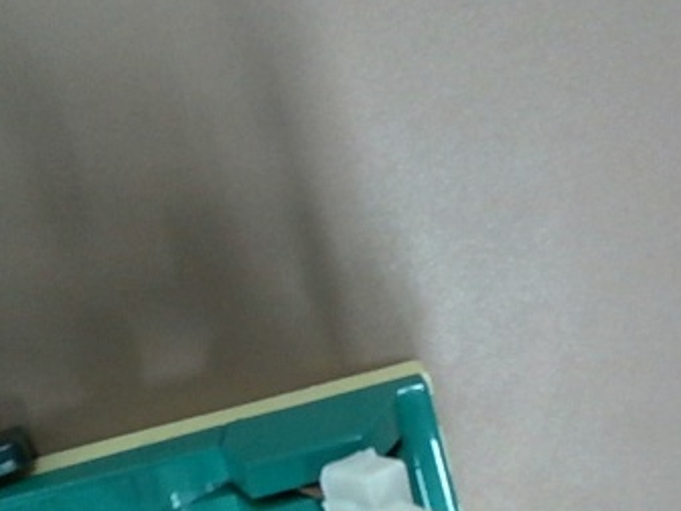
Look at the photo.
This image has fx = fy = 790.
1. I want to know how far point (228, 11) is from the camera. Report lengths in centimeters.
20.5 cm
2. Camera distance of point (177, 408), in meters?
0.212 m
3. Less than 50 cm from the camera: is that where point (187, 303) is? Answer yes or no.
yes
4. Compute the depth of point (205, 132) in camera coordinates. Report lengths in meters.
0.207 m
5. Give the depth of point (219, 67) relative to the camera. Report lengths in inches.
8.1 in
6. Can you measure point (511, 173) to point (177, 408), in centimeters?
11.1 cm
